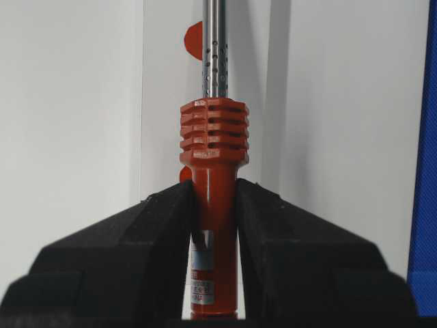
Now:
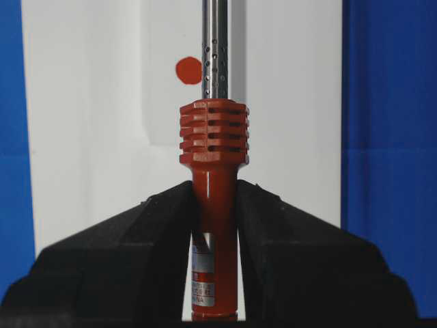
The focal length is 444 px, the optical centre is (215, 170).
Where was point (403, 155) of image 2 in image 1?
out of view
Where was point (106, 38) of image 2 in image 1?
[81, 116]
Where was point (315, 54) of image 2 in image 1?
[379, 143]
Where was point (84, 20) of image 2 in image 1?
[49, 89]
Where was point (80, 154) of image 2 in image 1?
hidden
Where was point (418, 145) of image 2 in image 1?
out of view
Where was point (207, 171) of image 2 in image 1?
moved
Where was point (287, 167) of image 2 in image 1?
hidden
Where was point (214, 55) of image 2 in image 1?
moved
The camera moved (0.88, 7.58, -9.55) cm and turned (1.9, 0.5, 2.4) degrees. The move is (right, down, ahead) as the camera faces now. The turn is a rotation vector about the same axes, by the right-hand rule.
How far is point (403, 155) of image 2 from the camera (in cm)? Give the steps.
Match in image 1: out of view, so can't triangulate
Depth ≈ 34.3 cm
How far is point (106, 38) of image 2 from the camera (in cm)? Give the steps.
Match in image 1: (81, 116)
Lens distortion: small
Without the rotation = (81, 116) rotated by (-1.9, -0.5, -2.4) degrees = (75, 136)
Disparity in y = 136 − 38 = 98 px
Pixels from centre = 136 − 170 = -34 px
Depth = (focal length × move down − pixels from centre × move ahead) ÷ disparity = (444 × 7.58 − (-34) × (-9.55)) ÷ 98 = (3365.52 − 324.7) ÷ 98 = 3040.82 ÷ 98 = 31.0 cm
